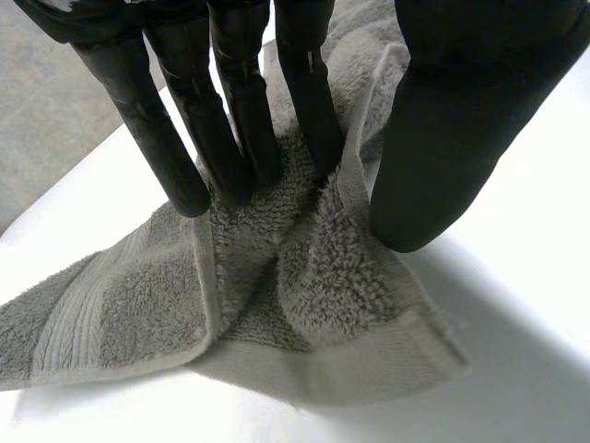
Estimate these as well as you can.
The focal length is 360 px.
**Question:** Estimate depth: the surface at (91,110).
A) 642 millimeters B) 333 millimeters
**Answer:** A

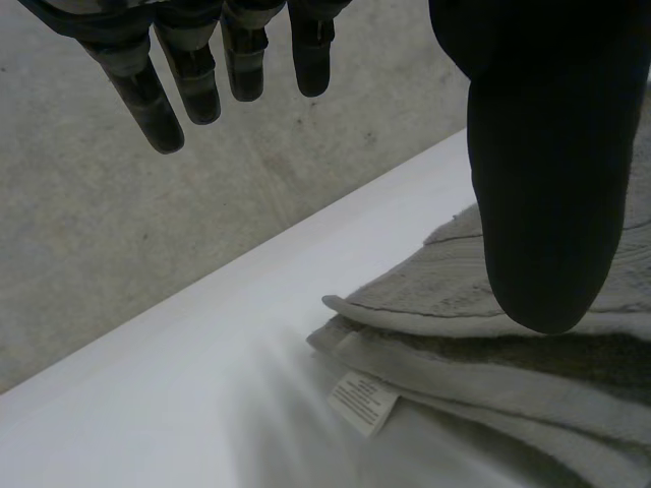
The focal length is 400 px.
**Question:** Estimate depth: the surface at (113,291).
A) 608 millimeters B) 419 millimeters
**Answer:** A

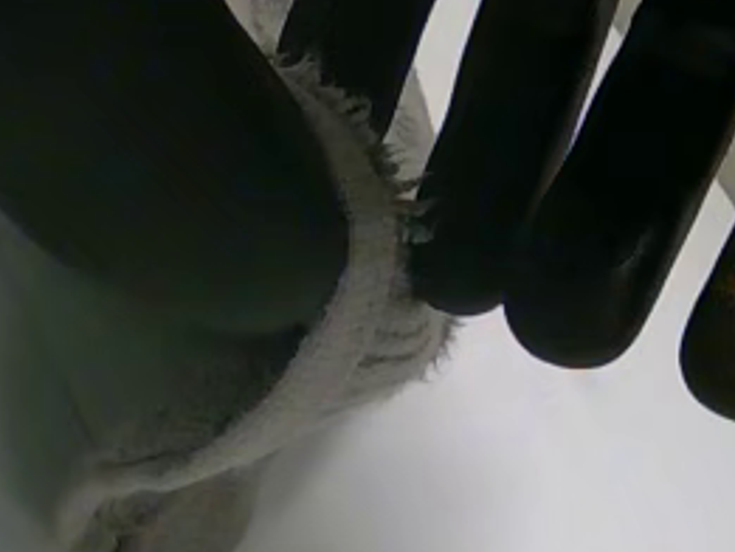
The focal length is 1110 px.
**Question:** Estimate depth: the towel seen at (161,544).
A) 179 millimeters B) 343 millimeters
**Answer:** A

